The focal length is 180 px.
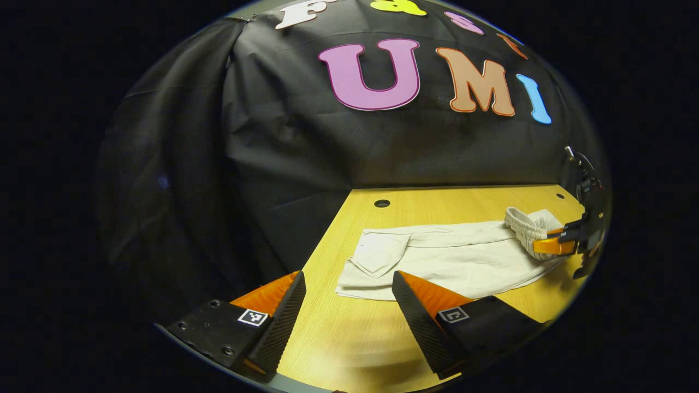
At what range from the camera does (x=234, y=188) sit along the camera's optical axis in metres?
0.607

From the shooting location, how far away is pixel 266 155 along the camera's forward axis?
552mm

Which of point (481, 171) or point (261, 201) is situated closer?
point (481, 171)

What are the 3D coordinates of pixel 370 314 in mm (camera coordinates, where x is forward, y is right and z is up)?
(214, 32, -201)

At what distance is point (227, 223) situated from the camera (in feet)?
1.808

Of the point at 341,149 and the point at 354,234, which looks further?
the point at 341,149

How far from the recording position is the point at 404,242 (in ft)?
1.195

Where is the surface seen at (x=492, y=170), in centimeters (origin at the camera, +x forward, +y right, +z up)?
(49.9, 55.0, 13.2)

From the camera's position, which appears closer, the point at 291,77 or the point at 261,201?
the point at 291,77

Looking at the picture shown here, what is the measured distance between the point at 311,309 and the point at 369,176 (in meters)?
0.515

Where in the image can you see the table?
(349,338)

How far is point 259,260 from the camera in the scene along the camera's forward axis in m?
0.639

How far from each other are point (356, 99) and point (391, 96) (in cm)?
10.5

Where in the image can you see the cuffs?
(377, 256)

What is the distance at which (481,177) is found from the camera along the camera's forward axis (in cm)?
53.1

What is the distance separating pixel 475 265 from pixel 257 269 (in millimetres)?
761

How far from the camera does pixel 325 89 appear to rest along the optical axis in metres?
0.436

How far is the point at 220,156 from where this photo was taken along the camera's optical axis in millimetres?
518

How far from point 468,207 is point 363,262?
37.8cm
